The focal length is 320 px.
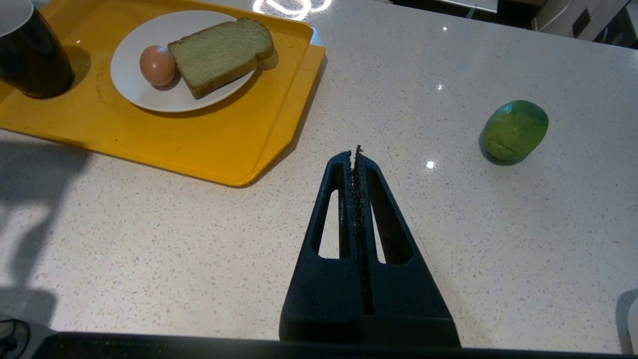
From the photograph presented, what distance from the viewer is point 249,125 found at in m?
0.393

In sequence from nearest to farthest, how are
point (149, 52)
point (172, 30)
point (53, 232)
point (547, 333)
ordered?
point (547, 333), point (53, 232), point (149, 52), point (172, 30)

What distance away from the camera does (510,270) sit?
322mm

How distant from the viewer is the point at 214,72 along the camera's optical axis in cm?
40.0

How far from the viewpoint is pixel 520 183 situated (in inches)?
14.67

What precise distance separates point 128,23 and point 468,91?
1.707 feet

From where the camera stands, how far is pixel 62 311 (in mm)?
290

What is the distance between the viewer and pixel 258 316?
0.292 meters

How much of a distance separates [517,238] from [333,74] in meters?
0.307

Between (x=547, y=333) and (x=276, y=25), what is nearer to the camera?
(x=547, y=333)

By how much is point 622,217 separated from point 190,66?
546 millimetres

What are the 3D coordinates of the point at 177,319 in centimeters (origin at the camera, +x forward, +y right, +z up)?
(28.9, -13.1, -12.5)

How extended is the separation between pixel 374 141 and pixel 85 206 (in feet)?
1.088

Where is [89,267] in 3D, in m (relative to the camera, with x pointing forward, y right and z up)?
(0.310, -0.227, -0.084)

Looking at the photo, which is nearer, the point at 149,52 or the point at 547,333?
the point at 547,333

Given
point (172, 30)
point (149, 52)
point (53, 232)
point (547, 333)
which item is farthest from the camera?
point (172, 30)

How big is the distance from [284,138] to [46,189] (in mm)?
271

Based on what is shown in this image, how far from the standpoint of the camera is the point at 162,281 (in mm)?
304

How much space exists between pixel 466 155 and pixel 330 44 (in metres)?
0.258

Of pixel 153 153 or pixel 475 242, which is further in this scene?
pixel 153 153

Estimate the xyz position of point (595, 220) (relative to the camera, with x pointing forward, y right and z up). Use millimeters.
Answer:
(354, 310, -43)

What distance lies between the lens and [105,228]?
1.077 feet

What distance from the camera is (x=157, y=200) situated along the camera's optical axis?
342 millimetres
